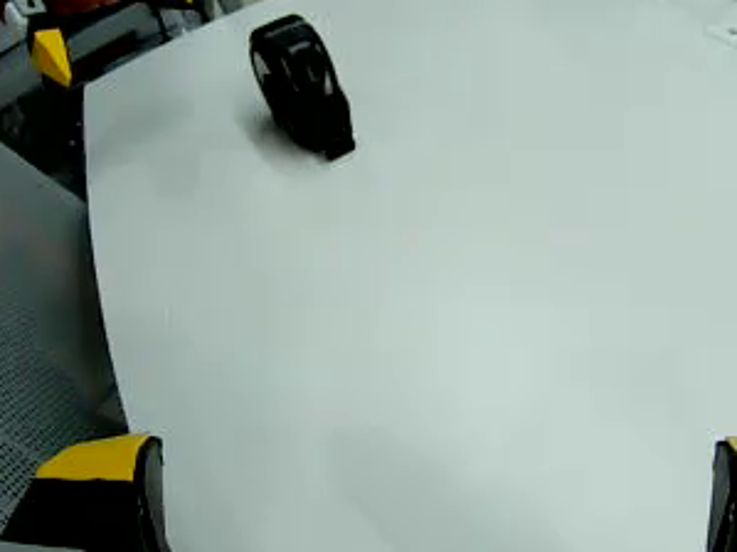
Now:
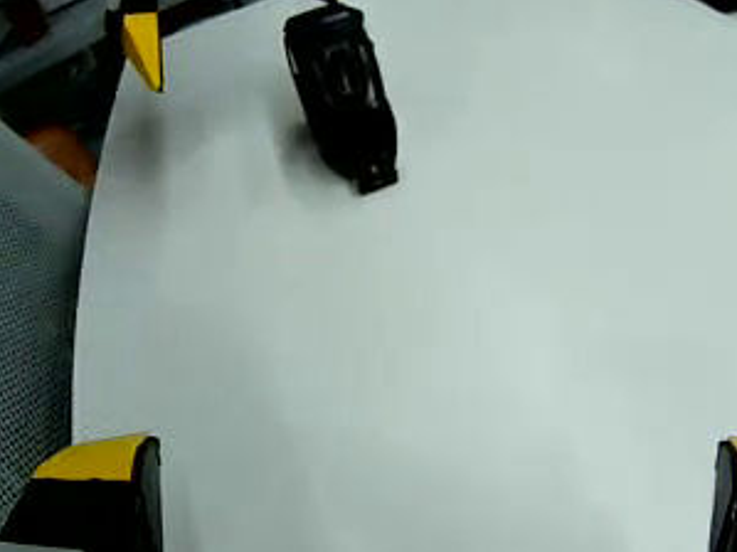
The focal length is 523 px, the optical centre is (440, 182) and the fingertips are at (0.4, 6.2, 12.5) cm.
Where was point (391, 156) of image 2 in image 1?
[348, 130]
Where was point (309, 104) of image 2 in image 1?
[273, 99]
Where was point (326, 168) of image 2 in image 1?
[294, 146]
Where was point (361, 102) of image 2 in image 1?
[320, 89]
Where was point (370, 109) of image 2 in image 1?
[328, 95]
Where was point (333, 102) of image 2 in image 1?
[300, 90]
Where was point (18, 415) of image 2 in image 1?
[58, 405]
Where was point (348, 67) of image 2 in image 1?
[311, 61]
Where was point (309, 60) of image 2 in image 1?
[277, 58]
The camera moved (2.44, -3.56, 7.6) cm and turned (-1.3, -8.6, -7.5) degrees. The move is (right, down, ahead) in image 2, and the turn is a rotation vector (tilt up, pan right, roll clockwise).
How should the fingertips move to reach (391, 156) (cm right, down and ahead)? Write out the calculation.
Same point in image 1: (348, 130)
Lens distortion: small
Corrected for the turn = (348, 130) rotated by (1.3, 8.6, 7.5) degrees = (435, 112)
Disparity in x = 435 - 391 = 44 px
Pixels from centre = 435 - 440 = -5 px
Depth = (focal length × move right - pixels from centre × move ahead) / disparity = (523 × 2.44 - (-5) × 7.6) / 44 = (1276.12 - (-38)) / 44 = 1314.12 / 44 = 29.9 cm
Right of the camera = (x - centre x) × depth / focal length = (391 - 440) × 29.9 / 523 = -2.8 cm
Down from the camera = (y - centre y) × depth / focal length = (156 - 182) × 29.9 / 523 = -1.5 cm
From the fingertips = (right, down, depth) - fingertips = (-2.8, -1.5, 29.9) - (0.4, 6.2, 12.5) = (-3.2, -7.7, 17.4) cm
Would the fingertips close on that exact spot? no
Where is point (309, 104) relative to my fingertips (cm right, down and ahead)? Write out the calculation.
Same point in image 1: (273, 99)
Lens distortion: too large to triangulate
Estimated depth ≈ 31.5 cm
Right of the camera ≈ -8.1 cm
Down from the camera ≈ -4.8 cm
From the fingertips = (right, down, depth) - fingertips = (-8.1, -4.8, 31.5) - (0.4, 6.2, 12.5) = (-8.5, -11.0, 19.0) cm
Would the fingertips close on that exact spot? no
